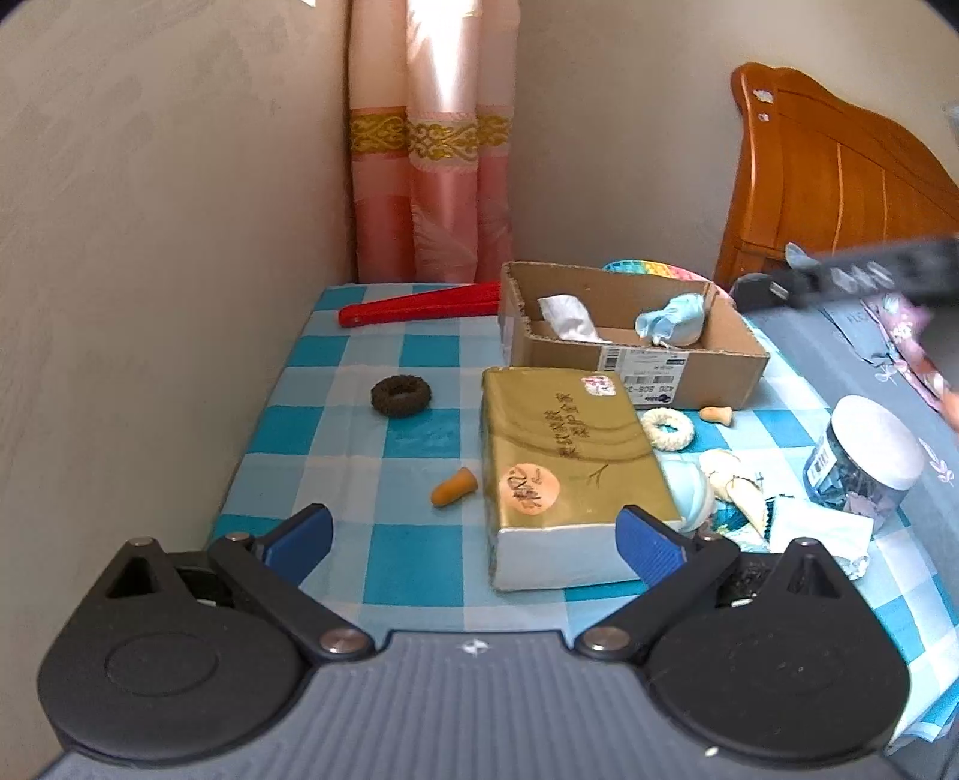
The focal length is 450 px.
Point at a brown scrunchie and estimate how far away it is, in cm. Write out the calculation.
Position in the image: (400, 396)
Edge pixels: (371, 401), (431, 391)
Size in pixels = sqrt((431 - 371)^2 + (401 - 391)^2) = 61 px
Actual size ≈ 4.8 cm
Depth = focal length * actual size / size in pixels = 450 * 4.8 / 61 = 35.4 cm
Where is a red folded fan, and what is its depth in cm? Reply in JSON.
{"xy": [418, 302], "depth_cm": 46.8}
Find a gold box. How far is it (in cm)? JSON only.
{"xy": [562, 443], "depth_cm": 23.9}
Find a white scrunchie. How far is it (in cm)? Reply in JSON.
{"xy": [666, 428], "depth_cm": 34.0}
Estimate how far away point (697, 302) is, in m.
0.41
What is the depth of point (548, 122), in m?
0.97
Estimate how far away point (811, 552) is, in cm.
7.4
